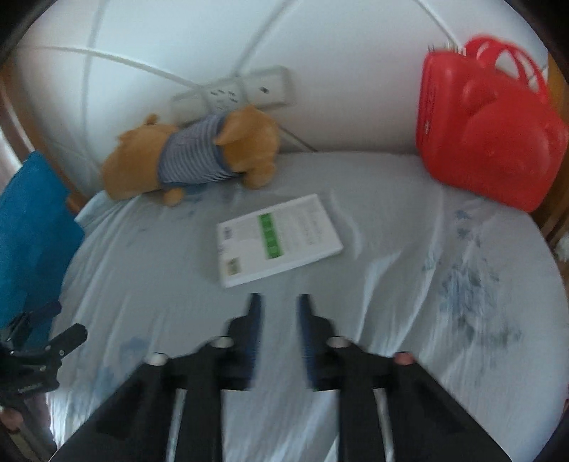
Question: Please tell me the depth of the spot at pixel (292, 189) as seen from the camera.
(A) 24.2 centimetres
(B) 34.9 centimetres
(C) 50.5 centimetres
Answer: B

Question: Which has the lower depth value, the spot at pixel (458, 218) or the spot at pixel (450, 299)?
(A) the spot at pixel (458, 218)
(B) the spot at pixel (450, 299)
Answer: B

Question: Check: the spot at pixel (338, 354) nearer than 3.6 centimetres to camera?
(A) Yes
(B) No
Answer: B

Question: The spot at pixel (440, 183) to the spot at pixel (189, 104), how far?
(A) 15.1 centimetres
(B) 51.9 centimetres
(C) 96.2 centimetres
(D) 28.0 centimetres
Answer: B

